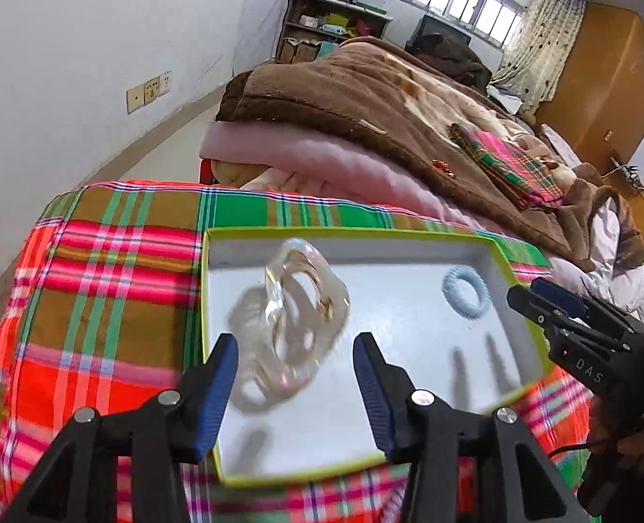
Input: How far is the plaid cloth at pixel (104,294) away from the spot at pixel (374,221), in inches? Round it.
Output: 9 in
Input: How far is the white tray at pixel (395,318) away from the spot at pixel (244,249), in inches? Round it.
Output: 5 in
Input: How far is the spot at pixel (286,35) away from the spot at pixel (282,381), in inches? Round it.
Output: 93 in
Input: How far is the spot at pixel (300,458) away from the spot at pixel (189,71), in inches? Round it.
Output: 55 in
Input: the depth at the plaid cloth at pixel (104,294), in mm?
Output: 159 mm
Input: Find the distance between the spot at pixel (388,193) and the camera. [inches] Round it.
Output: 16 in
